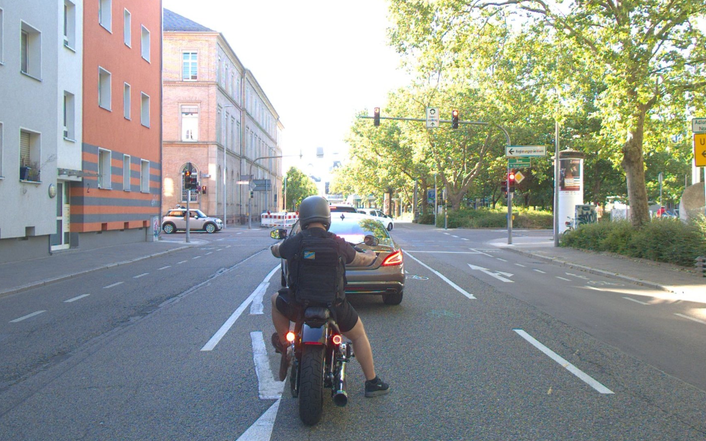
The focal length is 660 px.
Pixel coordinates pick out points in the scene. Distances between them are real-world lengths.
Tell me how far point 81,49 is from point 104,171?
182 inches

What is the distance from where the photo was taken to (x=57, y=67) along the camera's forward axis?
19.5 meters

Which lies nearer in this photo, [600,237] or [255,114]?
[600,237]

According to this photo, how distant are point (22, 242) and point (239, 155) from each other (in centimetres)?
4107

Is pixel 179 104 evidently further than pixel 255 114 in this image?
No

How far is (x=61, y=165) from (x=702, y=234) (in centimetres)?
1791

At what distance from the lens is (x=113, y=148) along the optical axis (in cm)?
2454

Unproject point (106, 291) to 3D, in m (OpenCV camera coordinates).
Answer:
(-4.75, 1.29, 12.73)

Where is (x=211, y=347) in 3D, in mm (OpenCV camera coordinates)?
(-1593, 1361, 7448)

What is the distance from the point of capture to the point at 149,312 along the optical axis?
10136 millimetres

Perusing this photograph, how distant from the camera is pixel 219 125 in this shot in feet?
165

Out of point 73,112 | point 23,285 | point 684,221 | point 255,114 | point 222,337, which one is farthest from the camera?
point 255,114

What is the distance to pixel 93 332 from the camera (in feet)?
28.1

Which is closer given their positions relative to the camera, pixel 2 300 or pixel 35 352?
pixel 35 352

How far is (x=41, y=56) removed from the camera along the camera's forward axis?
61.1ft

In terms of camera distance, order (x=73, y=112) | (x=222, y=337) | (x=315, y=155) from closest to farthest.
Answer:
(x=222, y=337) < (x=73, y=112) < (x=315, y=155)

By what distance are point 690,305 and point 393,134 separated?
196ft

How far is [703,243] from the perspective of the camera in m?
15.7

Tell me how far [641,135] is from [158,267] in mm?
15251

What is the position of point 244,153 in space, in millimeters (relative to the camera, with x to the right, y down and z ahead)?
(-9922, -5883, 60509)

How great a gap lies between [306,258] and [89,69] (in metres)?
20.0

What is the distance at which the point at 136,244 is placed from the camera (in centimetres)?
2716

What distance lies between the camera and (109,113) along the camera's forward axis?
24.1 meters
